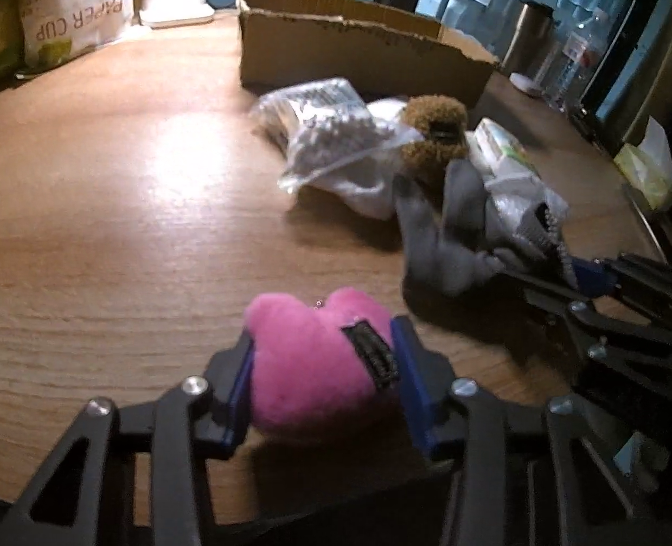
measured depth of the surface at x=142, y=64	9.0 in
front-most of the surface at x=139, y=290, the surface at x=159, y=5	the surface at x=139, y=290
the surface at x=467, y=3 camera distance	59.4 in
